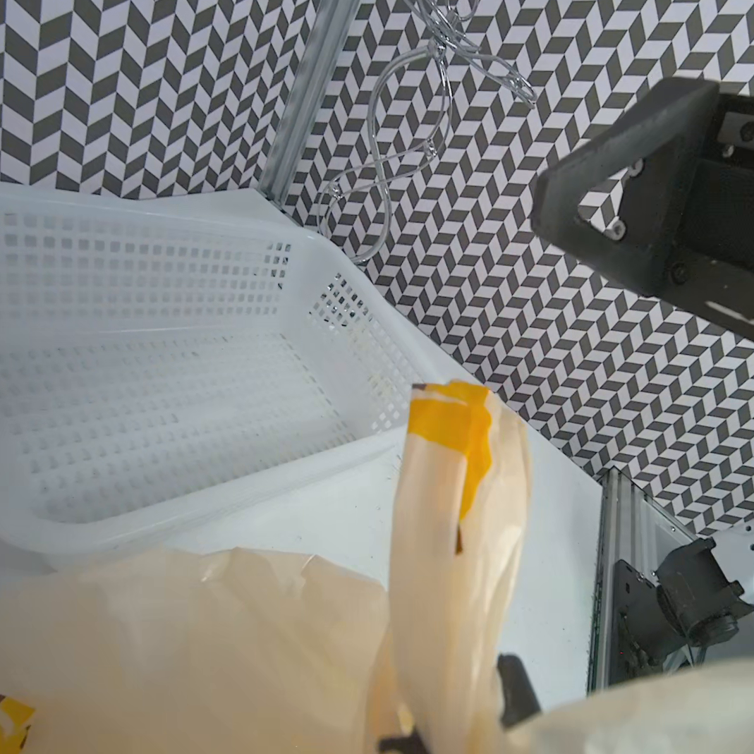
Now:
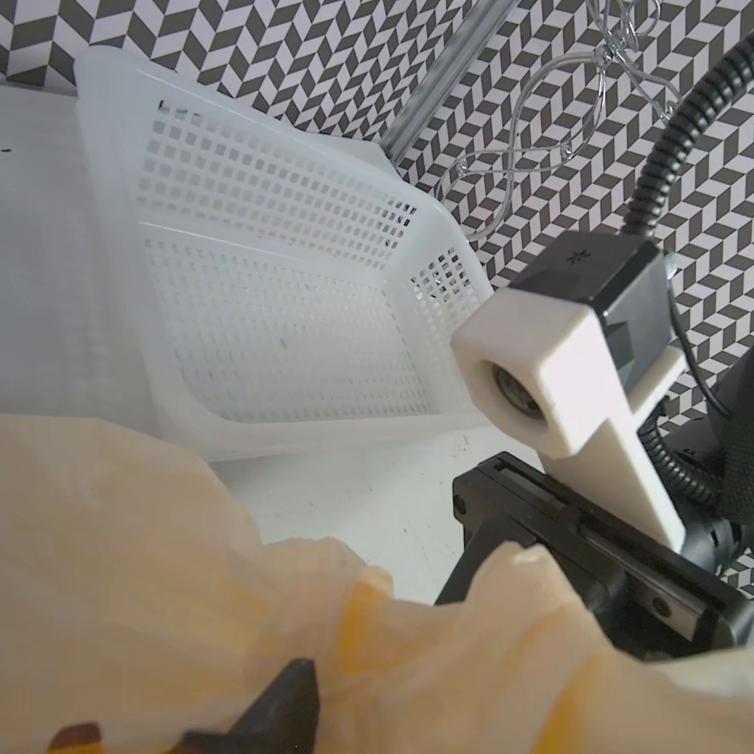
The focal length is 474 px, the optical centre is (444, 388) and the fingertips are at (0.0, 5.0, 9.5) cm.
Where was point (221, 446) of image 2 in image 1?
[97, 548]
